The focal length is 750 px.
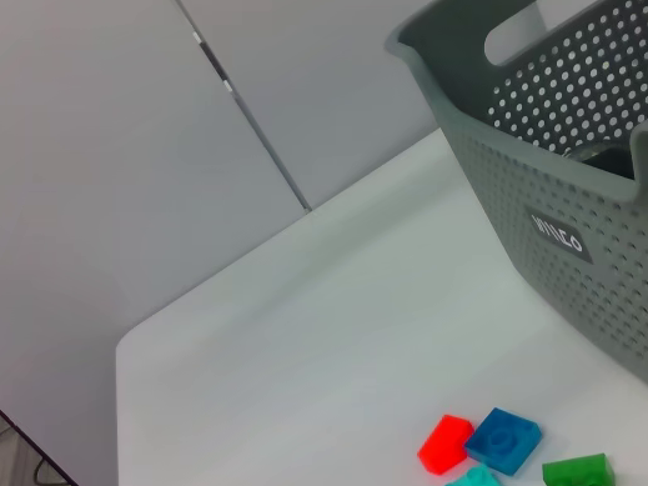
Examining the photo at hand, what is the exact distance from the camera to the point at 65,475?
0.893 metres

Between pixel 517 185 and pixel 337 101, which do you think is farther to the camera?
pixel 337 101

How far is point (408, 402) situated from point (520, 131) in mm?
207

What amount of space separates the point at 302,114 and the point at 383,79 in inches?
3.74

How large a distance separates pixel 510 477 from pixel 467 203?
1.004 feet

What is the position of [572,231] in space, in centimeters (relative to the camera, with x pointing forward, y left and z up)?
(35.6, -11.8, 0.5)

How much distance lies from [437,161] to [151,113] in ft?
0.943

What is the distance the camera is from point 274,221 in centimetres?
82.8

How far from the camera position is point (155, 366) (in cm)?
72.3

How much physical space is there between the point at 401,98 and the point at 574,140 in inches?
11.59

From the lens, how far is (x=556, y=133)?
54.7 cm

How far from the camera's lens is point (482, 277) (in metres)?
0.564

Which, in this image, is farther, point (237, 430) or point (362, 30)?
point (362, 30)

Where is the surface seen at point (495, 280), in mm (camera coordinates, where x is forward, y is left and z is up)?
(554, -126, -28)

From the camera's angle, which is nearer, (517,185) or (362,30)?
(517,185)

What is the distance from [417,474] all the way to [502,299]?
14.8cm

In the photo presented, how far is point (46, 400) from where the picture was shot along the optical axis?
837mm

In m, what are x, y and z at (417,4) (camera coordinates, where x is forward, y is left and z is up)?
(0.784, -0.097, 0.247)

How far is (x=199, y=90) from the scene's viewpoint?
0.760 meters

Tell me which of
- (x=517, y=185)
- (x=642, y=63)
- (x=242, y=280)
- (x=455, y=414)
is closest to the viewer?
(x=517, y=185)

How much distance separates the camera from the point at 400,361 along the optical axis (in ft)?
1.758

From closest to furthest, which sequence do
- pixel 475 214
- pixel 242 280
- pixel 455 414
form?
pixel 455 414 < pixel 475 214 < pixel 242 280

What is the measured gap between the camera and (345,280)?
0.668 meters
